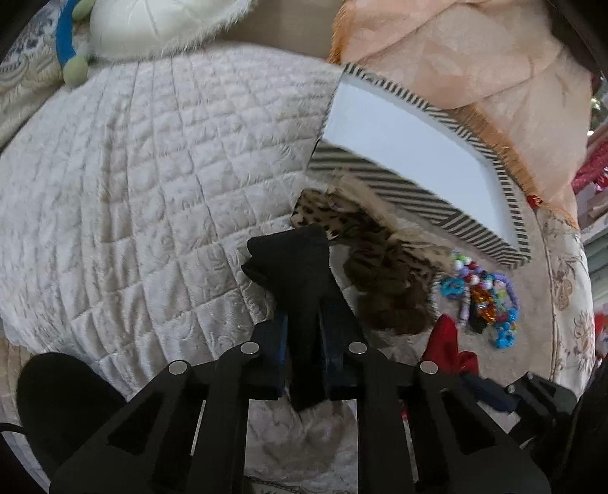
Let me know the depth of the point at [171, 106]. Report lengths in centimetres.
20.0 centimetres.
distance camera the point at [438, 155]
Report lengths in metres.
0.277 metres.
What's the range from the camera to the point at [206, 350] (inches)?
4.8 inches.
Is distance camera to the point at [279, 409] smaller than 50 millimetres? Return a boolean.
False
